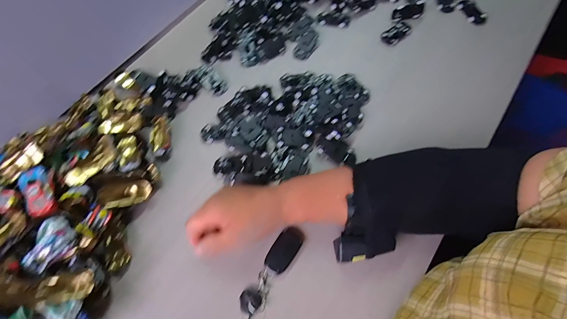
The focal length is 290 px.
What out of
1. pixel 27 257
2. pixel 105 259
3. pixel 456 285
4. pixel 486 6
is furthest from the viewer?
pixel 486 6

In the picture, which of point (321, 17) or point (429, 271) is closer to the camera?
point (429, 271)

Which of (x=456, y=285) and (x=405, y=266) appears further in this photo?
(x=405, y=266)

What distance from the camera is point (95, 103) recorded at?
513 millimetres

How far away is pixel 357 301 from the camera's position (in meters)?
0.361

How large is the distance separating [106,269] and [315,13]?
589 mm

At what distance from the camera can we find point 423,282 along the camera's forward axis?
34.2 cm

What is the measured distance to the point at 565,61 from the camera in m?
0.892

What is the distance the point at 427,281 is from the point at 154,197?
38.4 cm

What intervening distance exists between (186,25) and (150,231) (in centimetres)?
51.5

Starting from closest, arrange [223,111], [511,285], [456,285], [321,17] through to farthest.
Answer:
[511,285]
[456,285]
[223,111]
[321,17]

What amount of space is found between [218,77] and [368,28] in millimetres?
309

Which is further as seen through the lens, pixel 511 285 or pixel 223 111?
pixel 223 111

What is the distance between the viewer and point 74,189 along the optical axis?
15.02 inches

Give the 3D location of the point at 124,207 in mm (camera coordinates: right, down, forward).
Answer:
(-224, 68, 409)

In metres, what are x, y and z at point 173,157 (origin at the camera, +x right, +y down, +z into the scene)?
(-0.177, -0.003, 0.470)

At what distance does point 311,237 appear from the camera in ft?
1.296

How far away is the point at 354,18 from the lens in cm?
58.1

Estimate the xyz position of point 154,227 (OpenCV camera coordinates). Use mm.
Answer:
(-184, 97, 417)

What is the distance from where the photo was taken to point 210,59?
1.810 ft

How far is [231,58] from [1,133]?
24.69 inches

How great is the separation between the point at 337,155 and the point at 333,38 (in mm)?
270

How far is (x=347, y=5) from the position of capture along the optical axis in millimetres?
586
